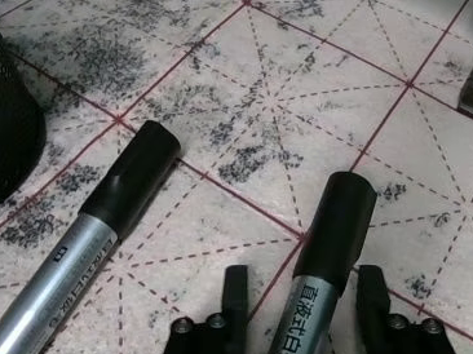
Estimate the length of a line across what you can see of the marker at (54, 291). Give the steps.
Actual span ≈ 1.6 cm
Edge pixels: (34, 276), (72, 305)
Span in pixels = √((72 - 34)² + (305 - 276)²) = 48 px
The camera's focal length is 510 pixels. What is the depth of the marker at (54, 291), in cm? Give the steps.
Depth = focal length · actual span / span in pixels = 510 · 1.6 / 48 = 17.0 cm
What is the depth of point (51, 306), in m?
0.165
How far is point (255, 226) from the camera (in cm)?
20.0
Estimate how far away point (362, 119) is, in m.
0.236
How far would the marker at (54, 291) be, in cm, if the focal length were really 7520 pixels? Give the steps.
Depth = focal length · actual span / span in pixels = 7520 · 1.6 / 48 = 250.7 cm
